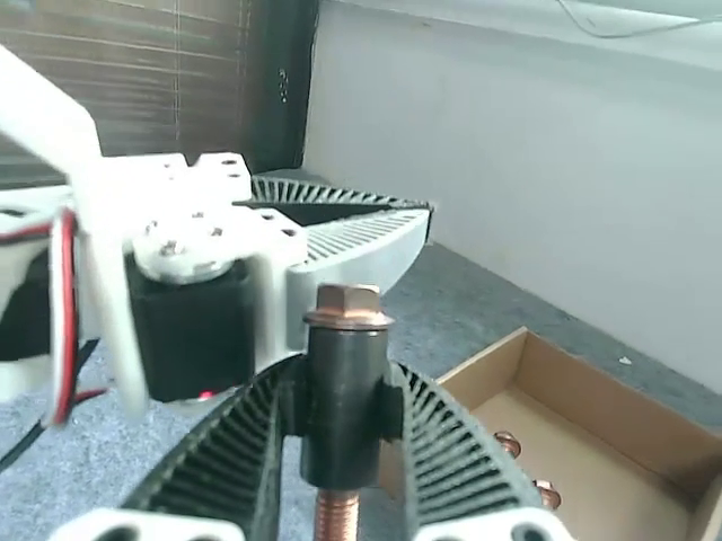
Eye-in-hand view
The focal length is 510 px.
What's the distance between the surface at (193, 65) and the surface at (204, 437)? Roughly is fine. Estimated: 27 inches.
Based on this photo, what's the distance between the surface at (161, 222) and the surface at (42, 289)? Roughly is fine. Somewhere around 1 inch.
Quick one: depth of the surface at (204, 437)? Roughly is fine. Somewhere near 4 inches.
How far from the camera would you say the surface at (680, 237) is? Roughly is fine. It's about 17 inches away.
is the camera less than 9 inches away from the surface at (42, 289) Yes.
What distance separates the surface at (450, 214) from the camera? Roughly is fine. Its depth is about 25 inches.
whether the surface at (688, 298) is farther from the viewer than the surface at (161, 222) Yes.
